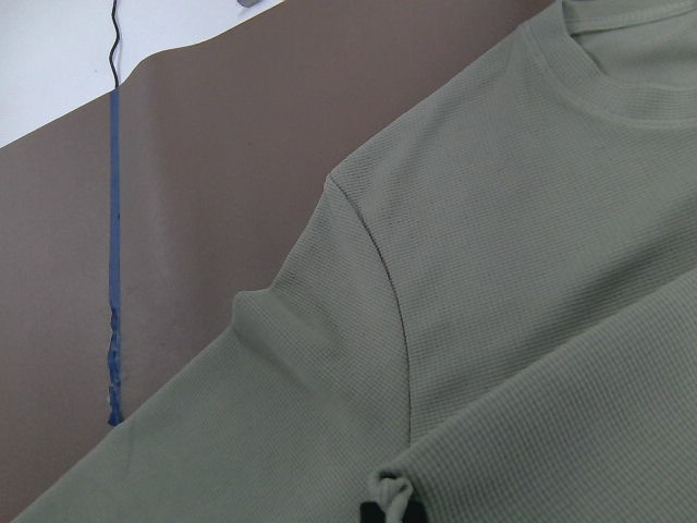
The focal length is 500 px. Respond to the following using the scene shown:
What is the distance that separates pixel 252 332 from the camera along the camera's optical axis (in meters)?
0.30

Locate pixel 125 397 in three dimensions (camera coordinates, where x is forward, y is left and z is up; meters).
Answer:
(0.325, 0.144, -0.089)

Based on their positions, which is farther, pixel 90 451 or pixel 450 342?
pixel 90 451

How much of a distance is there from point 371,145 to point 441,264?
9.2 centimetres

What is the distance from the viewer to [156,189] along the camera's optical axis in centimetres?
37.4

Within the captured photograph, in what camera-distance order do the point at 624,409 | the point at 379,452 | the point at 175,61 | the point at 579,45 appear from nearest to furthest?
the point at 624,409, the point at 379,452, the point at 579,45, the point at 175,61

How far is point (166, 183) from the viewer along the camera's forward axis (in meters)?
0.37

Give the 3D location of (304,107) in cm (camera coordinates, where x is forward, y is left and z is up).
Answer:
(34.7, 3.1, 10.5)

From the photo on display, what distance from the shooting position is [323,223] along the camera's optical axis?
31.1 centimetres

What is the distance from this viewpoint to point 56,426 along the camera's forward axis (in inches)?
13.28

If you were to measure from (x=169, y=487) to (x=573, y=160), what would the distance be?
290 mm

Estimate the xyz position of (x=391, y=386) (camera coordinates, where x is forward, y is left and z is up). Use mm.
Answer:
(262, -22, -66)

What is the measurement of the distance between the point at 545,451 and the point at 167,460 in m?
0.22

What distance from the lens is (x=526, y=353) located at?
0.24m

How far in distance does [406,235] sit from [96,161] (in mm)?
276

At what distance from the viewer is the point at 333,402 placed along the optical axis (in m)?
0.27

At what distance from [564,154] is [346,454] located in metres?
0.20

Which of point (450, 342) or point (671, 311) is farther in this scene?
point (450, 342)

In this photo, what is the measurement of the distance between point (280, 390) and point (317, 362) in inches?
1.07

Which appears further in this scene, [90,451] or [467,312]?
[90,451]

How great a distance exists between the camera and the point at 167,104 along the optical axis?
1.311ft

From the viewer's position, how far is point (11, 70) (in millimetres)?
716

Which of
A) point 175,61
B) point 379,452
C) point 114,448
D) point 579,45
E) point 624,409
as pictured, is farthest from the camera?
point 175,61
